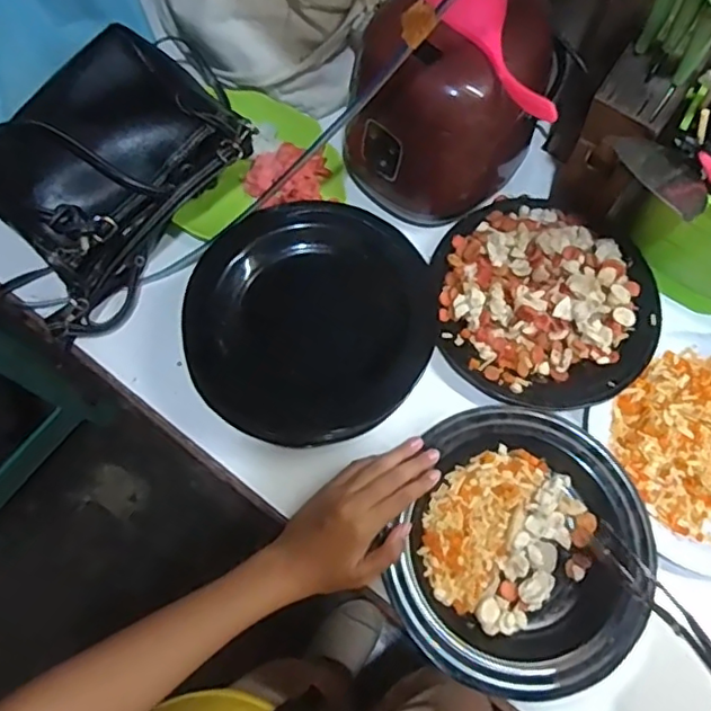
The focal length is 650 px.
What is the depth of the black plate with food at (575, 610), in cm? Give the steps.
Edges: (515, 407), (515, 701)
Actual size: about 24.7 cm
Apparent size = 701 - 407 = 294 px
Distance = focal length * actual size / apparent size = 650 * 24.7 / 294 = 54.6 cm
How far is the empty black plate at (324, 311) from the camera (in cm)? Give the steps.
Edges: (180, 324), (438, 326)
Actual size: about 23.8 cm
Apparent size = sqrt((438 - 180)^2 + (326 - 324)^2) = 258 px
Distance = focal length * actual size / apparent size = 650 * 23.8 / 258 = 60.0 cm
